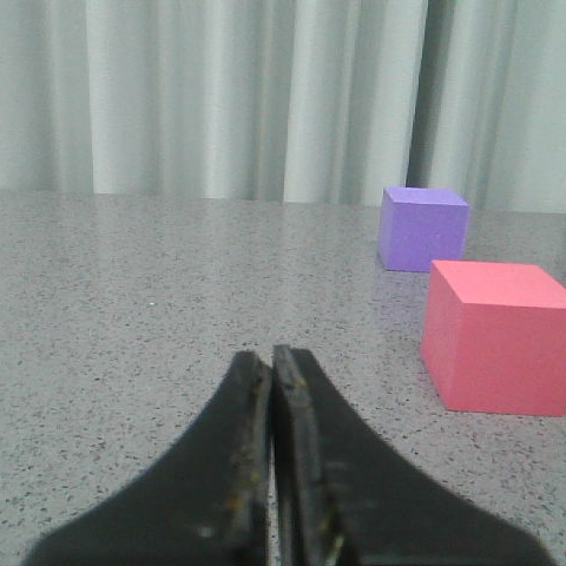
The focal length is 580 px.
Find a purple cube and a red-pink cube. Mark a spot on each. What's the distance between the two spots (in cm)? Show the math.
Purple cube: at (425, 221), depth: about 47.4 cm
Red-pink cube: at (502, 327), depth: about 28.1 cm
Offset across the image: about 6.5 cm
Depth offset = 47.4 - 28.1 = 19.3 cm
Distance = sqrt(offset across the image^2 + depth offset^2) = sqrt(6.5^2 + 19.3^2) = 20.4 cm
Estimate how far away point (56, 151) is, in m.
0.735
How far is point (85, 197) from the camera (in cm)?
68.1
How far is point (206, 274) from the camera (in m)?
0.464
